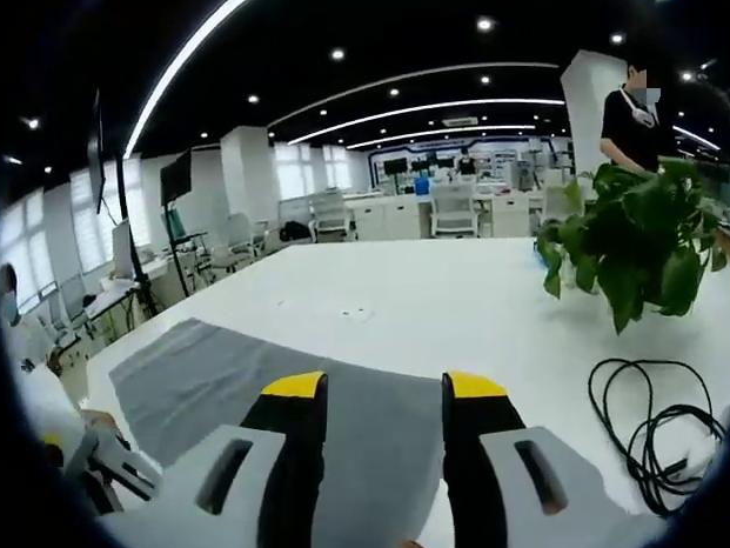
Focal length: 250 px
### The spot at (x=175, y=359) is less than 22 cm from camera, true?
No.

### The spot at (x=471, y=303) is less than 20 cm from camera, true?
No.

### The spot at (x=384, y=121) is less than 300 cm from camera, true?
No.

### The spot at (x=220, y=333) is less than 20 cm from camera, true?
No.

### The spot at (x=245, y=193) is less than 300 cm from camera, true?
No.

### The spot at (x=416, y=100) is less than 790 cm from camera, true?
Yes.

